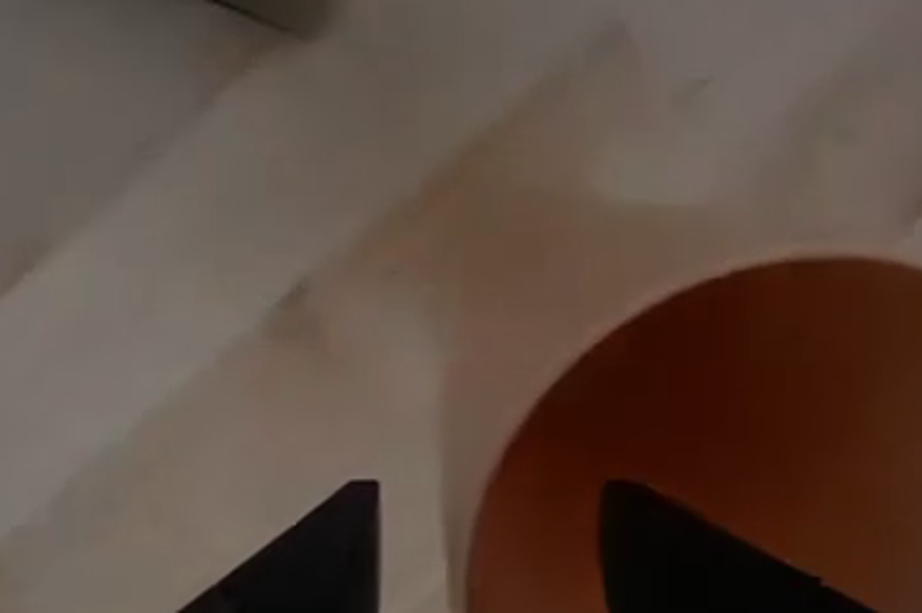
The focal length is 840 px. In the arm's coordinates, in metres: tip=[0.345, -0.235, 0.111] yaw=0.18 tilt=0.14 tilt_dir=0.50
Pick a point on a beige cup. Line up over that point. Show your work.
Beige cup: at (915, 392)
Where the gripper would land: (403, 310)
Error right in the picture ≈ 0.066 m
Error up in the picture ≈ 0.010 m (measured in the arm's xy plane; from this camera angle, the point appears below the landing spot)
Picture right, in the arm's axes = (cos(yaw), sin(yaw)) = (cos(0.18), sin(0.18)) = (0.984, 0.179)
Picture up, in the arm's axes = (-sin(yaw), cos(yaw)) = (-0.179, 0.984)
Move = error right * picture right + error up * picture up = 0.066 * (0.984, 0.179) + 0.010 * (-0.179, 0.984) = (0.063, 0.022) m
Goal = tip + move = (0.345, -0.235) + (0.063, 0.022) = (0.408, -0.213) m
Length of the move = sqrt(0.063^2 + 0.022^2) = 0.067 m
Lined up to begin with (within 0.02 m)? 0.067 >= 0.02, so no
